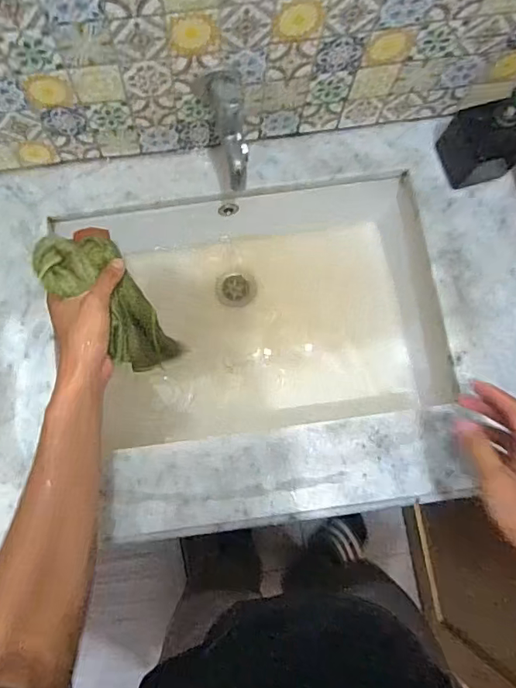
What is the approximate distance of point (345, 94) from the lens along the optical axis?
0.575 metres

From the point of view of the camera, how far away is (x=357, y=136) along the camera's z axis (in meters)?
0.631

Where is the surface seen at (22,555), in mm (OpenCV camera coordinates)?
(-189, 168, 383)

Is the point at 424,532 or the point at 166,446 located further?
the point at 424,532

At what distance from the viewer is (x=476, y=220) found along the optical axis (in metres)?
0.632

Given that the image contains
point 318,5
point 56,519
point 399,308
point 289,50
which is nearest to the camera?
point 56,519

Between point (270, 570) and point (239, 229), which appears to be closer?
point (239, 229)

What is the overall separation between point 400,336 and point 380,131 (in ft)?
0.890

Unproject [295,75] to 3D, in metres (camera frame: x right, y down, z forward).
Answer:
(0.035, -0.280, 0.526)

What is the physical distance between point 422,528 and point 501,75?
1.039 m

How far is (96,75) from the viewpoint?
47.4cm

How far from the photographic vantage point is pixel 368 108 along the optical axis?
60.9cm

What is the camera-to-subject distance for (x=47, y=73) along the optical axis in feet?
1.513

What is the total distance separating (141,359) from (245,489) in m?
0.182

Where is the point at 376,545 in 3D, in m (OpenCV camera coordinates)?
(0.302, 0.530, 1.357)

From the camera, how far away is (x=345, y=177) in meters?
0.630

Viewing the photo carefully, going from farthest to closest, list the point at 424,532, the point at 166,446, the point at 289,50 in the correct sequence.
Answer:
the point at 424,532
the point at 166,446
the point at 289,50

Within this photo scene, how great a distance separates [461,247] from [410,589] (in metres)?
1.028

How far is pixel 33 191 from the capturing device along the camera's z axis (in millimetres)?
591

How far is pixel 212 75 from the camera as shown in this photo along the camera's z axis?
1.645 feet

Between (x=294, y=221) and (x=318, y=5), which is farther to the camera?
(x=294, y=221)

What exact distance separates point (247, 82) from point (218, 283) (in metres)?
0.288

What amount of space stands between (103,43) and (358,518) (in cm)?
125.4
